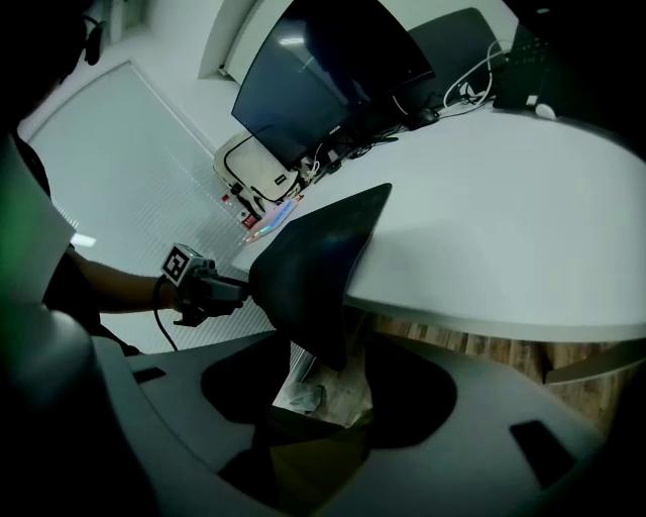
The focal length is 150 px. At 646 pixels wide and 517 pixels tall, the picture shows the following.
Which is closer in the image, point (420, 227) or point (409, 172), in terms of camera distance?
point (420, 227)

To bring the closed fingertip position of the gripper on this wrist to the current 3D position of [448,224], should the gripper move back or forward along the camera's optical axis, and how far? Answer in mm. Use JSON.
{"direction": "back", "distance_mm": 23}

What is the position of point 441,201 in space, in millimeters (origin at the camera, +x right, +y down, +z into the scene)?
(93, -43, 98)

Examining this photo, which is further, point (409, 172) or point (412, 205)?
point (409, 172)

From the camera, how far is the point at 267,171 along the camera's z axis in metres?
0.56

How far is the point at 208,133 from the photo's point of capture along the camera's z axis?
55.4 cm

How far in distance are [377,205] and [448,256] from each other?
9.4cm

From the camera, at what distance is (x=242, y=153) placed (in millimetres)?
507

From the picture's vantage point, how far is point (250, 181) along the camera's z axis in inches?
21.11

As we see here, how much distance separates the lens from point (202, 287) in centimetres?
24.1

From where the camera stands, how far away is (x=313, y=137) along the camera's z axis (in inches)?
17.34

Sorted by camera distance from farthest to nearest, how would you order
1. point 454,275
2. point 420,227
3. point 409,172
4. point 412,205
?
point 409,172, point 412,205, point 420,227, point 454,275

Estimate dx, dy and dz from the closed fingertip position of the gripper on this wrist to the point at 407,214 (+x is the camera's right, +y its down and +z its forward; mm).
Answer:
(77, -88, 10)

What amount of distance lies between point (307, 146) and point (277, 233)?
35.7 centimetres

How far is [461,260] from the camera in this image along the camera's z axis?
6.5cm

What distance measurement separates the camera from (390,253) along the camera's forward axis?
0.10 metres

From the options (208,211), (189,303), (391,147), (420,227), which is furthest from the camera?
(208,211)

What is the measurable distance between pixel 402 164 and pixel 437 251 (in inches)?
6.89

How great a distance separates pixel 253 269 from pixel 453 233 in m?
0.30

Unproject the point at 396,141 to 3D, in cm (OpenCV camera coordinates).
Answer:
(17.1, -27.0, 29.0)

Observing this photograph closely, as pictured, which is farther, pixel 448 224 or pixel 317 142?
pixel 317 142

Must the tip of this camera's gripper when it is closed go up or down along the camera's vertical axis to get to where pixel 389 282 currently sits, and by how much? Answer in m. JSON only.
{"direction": "up", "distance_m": 0.037}

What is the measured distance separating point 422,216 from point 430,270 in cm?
5.0

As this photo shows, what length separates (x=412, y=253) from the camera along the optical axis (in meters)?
0.09

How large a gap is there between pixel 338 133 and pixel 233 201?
53.7cm

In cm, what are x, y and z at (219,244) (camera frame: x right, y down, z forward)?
(-50.1, -5.6, 64.9)

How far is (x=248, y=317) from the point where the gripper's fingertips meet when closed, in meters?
0.74
